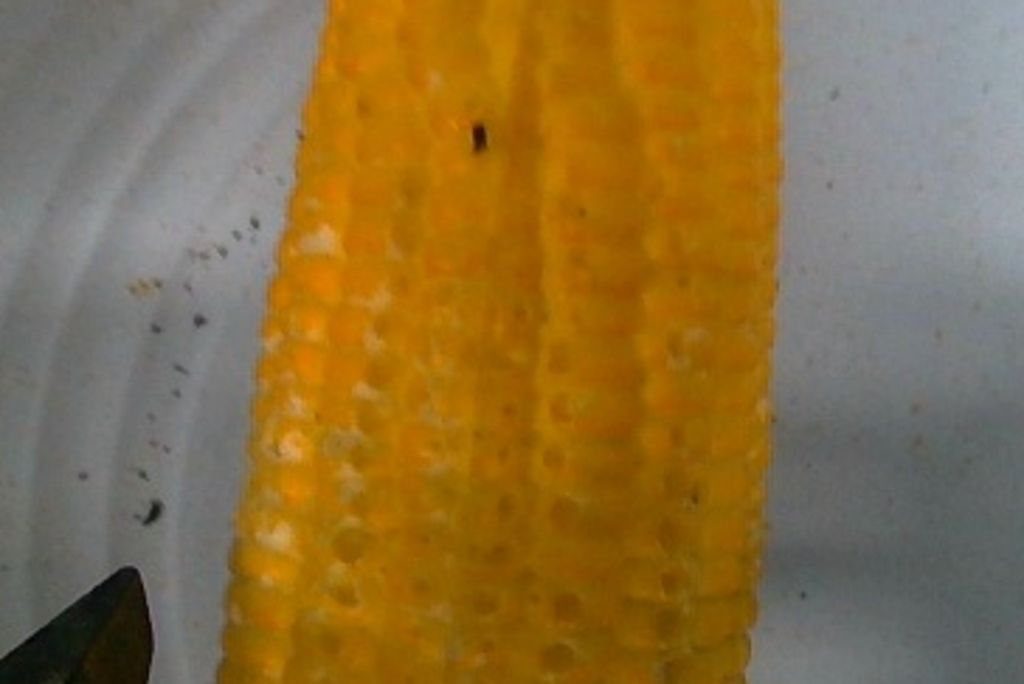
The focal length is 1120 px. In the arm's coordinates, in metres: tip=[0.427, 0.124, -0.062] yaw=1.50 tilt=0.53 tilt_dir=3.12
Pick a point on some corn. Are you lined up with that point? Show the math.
Corn: at (493, 564)
Spot straight below the gripper: (586, 597)
Error right in the picture ≈ -0.007 m
Error up in the picture ≈ 0.006 m
Picture right, in the arm's axes = (cos(yaw), sin(yaw)) = (cos(1.50), sin(1.50)) = (0.071, 0.997)
Picture up, in the arm's axes = (-sin(yaw), cos(yaw)) = (-0.997, 0.071)
Move = error right × picture right + error up × picture up = -0.007 × (0.071, 0.997) + 0.006 × (-0.997, 0.071) = (-0.006, -0.007) m
Goal = tip + move = (0.427, 0.124) + (-0.006, -0.007) = (0.421, 0.117) m
Length of the move = √((-0.006)² + (-0.007)²) = 0.009 m
Lined up (within 0.02 m)? 0.009 < 0.02, so yes
